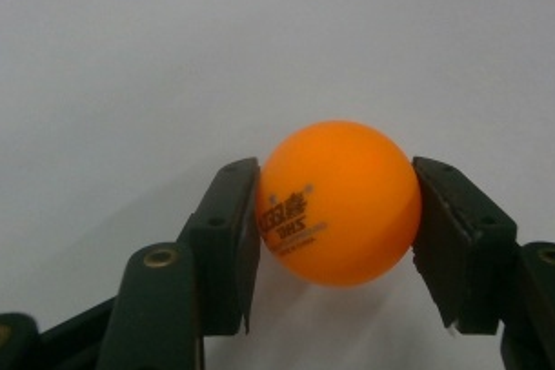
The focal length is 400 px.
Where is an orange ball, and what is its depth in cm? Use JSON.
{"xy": [337, 192], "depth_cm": 6.7}
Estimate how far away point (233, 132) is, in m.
0.146
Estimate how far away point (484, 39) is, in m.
0.209
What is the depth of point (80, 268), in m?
0.110
